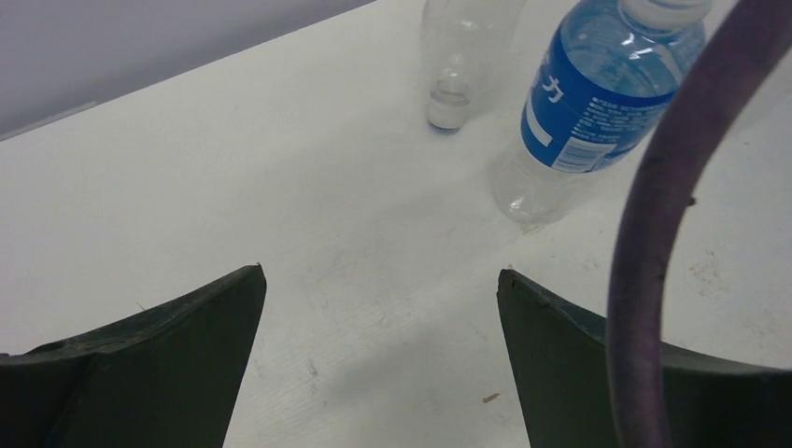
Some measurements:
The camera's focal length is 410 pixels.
Which side should I shove the blue-labelled bottle at pixel 625,49 from, right or left, so it slides out of the frame across the closer side edge?
left
If this photo were mirrored left to right, would the blue-labelled bottle at pixel 625,49 end up on the left half?
yes
